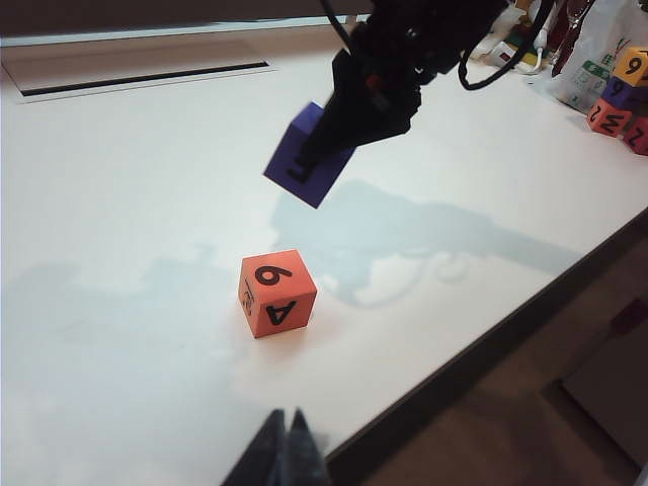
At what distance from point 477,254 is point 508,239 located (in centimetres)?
6.5

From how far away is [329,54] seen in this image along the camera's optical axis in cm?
88.8

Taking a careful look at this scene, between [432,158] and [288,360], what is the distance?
1.390 feet

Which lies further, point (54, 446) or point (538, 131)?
point (538, 131)

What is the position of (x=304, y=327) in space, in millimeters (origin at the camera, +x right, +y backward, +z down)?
(-26, -420, 76)

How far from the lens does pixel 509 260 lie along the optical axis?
0.561 metres

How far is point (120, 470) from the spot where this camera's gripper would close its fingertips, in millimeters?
272

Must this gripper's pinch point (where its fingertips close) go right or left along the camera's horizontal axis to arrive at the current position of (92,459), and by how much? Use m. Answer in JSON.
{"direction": "left", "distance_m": 0.150}

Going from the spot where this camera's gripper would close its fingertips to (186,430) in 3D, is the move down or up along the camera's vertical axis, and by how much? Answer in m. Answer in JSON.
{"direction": "down", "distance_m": 0.097}

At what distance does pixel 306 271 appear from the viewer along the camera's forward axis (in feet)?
1.312

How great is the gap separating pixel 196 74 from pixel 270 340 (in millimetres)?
489

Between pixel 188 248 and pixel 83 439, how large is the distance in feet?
0.636

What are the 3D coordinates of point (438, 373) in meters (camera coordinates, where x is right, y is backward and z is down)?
(0.097, -0.420, 0.118)

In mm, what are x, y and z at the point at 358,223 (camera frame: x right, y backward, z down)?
(31, -545, -25)

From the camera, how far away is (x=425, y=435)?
1.127 metres

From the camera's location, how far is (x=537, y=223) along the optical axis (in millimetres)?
633

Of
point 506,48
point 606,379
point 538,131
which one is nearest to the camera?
point 538,131

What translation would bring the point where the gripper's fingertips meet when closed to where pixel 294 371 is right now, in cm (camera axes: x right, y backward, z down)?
(-2.3, -29.1, 6.9)

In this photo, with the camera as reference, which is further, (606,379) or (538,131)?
(606,379)

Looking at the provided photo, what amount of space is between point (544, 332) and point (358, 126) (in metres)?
1.390

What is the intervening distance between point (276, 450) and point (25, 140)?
0.559 meters

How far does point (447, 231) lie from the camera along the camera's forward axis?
57.3 centimetres

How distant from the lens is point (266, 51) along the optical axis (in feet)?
2.716

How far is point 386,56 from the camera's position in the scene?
28.6 centimetres

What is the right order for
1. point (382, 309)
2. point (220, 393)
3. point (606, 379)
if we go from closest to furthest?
point (220, 393)
point (382, 309)
point (606, 379)

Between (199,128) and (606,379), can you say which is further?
(606,379)

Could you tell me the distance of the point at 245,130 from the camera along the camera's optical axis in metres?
0.630
